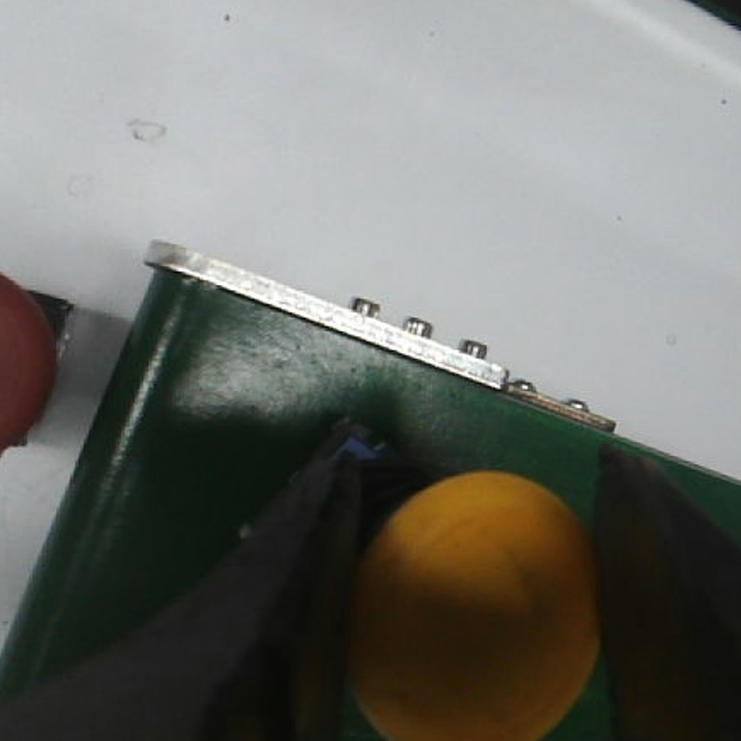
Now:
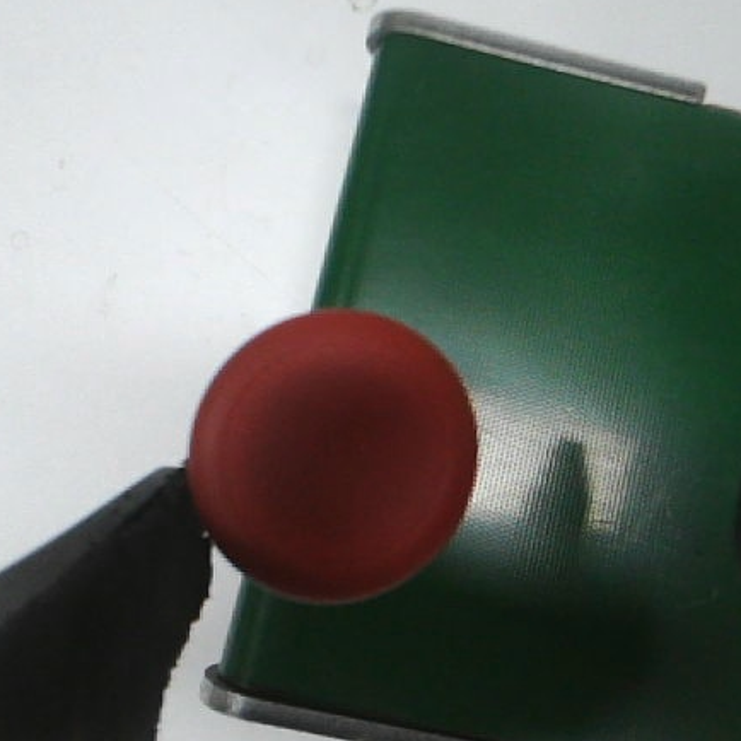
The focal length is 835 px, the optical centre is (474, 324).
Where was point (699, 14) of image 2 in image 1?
[513, 203]
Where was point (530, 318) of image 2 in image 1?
hidden
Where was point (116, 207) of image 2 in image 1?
out of view
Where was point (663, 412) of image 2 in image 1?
hidden
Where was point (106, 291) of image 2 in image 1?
out of view
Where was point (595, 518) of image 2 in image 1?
out of view
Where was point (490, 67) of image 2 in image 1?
[292, 322]
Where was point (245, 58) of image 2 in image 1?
out of view
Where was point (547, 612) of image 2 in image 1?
out of view
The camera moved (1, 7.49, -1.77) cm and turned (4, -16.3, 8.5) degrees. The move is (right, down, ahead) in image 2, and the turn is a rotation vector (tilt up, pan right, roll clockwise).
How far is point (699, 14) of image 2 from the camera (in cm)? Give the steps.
In image 1: (513, 203)
Lens distortion: small
Without the rotation = (513, 203) rotated by (-4, 16.3, -8.5) degrees = (744, 235)
Disparity in y = 235 - 14 = 221 px
Pixels from centre = 235 - 324 = -89 px
Depth = (focal length * move down - pixels from centre * move ahead) / disparity = (835 * 7.49 - (-89) * (-1.77)) / 221 = (6254.15 - 157.53) / 221 = 6096.62 / 221 = 27.6 cm
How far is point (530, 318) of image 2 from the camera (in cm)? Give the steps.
In image 1: hidden, so can't triangulate
Depth: about 19.3 cm
